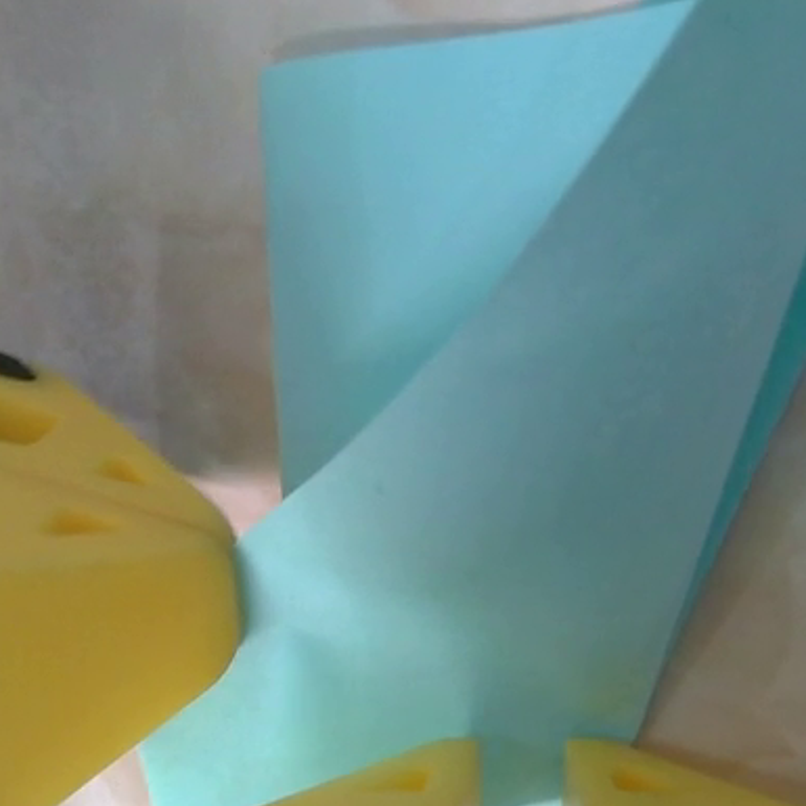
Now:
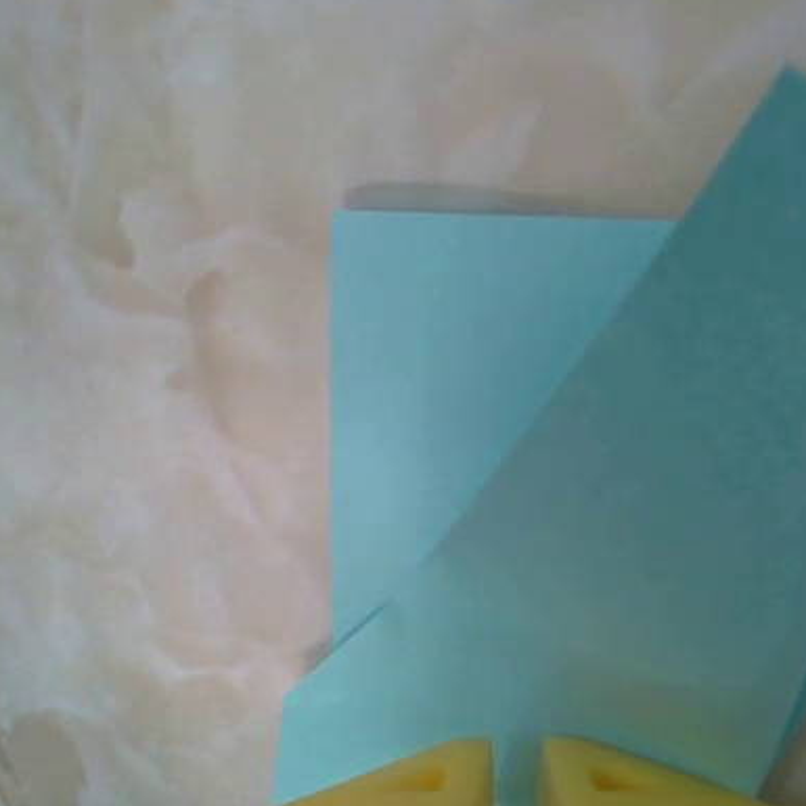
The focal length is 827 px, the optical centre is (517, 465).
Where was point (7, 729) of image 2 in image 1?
hidden
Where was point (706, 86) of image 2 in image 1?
out of view
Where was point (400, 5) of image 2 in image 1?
out of view
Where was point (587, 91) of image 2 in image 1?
out of view
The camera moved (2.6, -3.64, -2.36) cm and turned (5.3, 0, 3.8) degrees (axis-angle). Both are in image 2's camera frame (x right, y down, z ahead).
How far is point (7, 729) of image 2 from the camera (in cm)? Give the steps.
Match in image 1: hidden, so can't triangulate
Depth by eye ≈ 16.5 cm
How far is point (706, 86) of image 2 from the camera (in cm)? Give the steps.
Match in image 1: out of view, so can't triangulate
Depth by eye ≈ 7.2 cm
